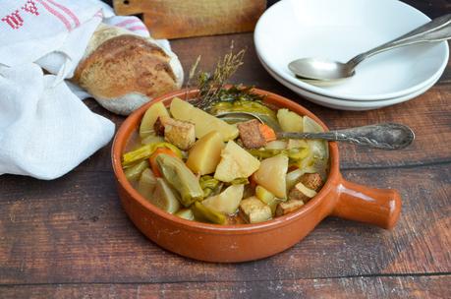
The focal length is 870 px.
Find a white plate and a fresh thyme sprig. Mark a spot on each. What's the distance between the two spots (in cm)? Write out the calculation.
White plate: at (349, 103), depth ≈ 93.1 cm
Fresh thyme sprig: at (215, 79), depth ≈ 90.7 cm
Gap in the image plane ≈ 14.5 cm
Depth gap = 93.1 - 90.7 = 2.4 cm
Distance = √(gap in the image plane² + depth gap²) = √(14.5² + 2.4²) = 14.7 cm
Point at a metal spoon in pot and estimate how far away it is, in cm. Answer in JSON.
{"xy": [352, 134], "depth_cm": 84.3}
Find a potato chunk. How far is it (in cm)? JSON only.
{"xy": [201, 120], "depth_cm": 85.8}
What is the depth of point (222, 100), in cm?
90.3
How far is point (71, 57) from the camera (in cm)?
93.8
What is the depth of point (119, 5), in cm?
105.9
